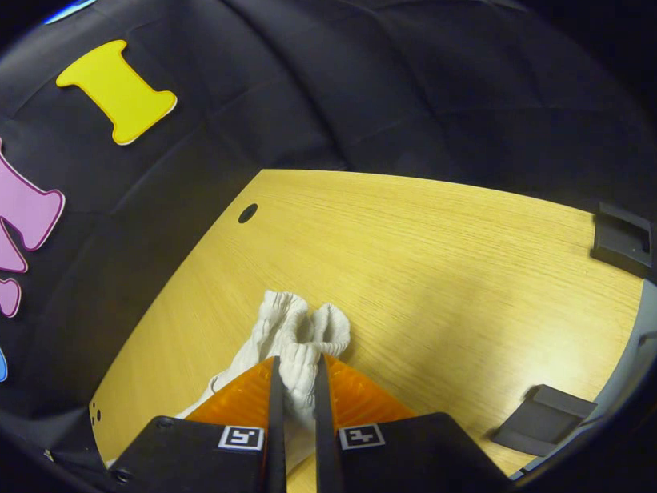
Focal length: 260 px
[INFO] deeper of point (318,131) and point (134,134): Point (318,131)
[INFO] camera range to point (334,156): 61.4 centimeters
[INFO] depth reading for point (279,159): 59.9 centimeters
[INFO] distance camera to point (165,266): 48.4 centimeters
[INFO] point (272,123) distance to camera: 53.7 centimeters
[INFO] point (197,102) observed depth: 41.6 centimeters
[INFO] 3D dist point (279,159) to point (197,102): 26.2 centimeters
